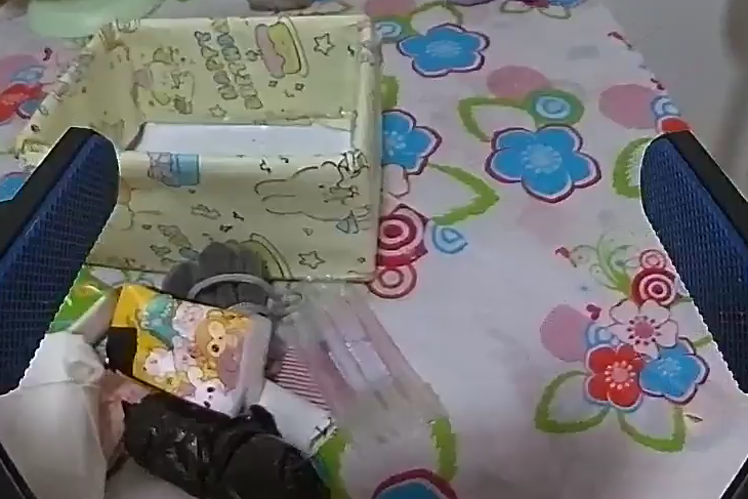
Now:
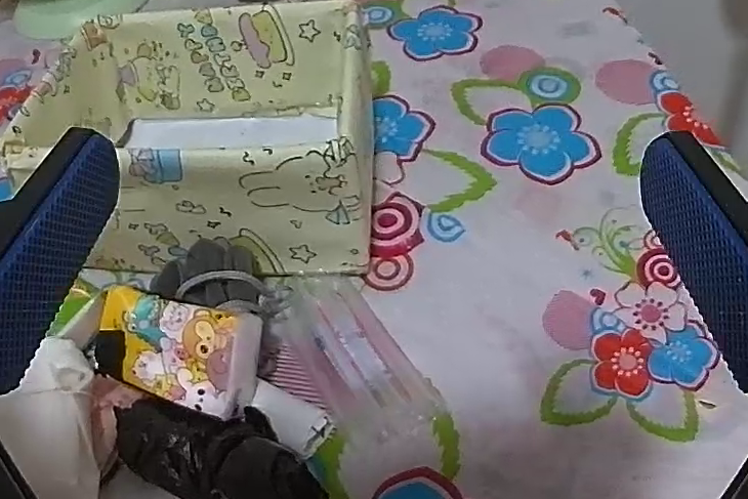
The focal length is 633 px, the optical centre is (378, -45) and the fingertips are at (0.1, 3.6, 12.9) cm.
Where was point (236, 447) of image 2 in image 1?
[244, 444]
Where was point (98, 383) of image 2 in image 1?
[108, 378]
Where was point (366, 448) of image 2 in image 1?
[367, 448]
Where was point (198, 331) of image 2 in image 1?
[210, 330]
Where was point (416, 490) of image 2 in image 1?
[414, 490]
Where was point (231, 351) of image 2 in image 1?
[241, 351]
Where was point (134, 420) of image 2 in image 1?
[143, 415]
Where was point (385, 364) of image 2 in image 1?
[388, 368]
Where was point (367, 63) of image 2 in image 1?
[379, 77]
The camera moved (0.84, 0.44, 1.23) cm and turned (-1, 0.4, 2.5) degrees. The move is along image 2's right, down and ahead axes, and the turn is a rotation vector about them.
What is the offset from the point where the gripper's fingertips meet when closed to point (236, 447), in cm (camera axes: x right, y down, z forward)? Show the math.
Same point in image 1: (244, 444)
Lens distortion: too large to triangulate
Depth by eye ≈ 18.1 cm
Right of the camera ≈ -5.4 cm
Down from the camera ≈ 18.6 cm
Offset = (right, down, depth) - fingertips = (-5.4, 18.6, 18.1) - (0.1, 3.6, 12.9) = (-5.5, 15.0, 5.2) cm
Would the fingertips close on that exact spot? no
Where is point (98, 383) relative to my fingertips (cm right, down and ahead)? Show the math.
Same point in image 1: (108, 378)
Lens distortion: too large to triangulate
Depth by eye ≈ 23.4 cm
Right of the camera ≈ -13.7 cm
Down from the camera ≈ 20.9 cm
Offset = (right, down, depth) - fingertips = (-13.7, 20.9, 23.4) - (0.1, 3.6, 12.9) = (-13.8, 17.3, 10.5) cm
Would the fingertips close on that exact spot? no
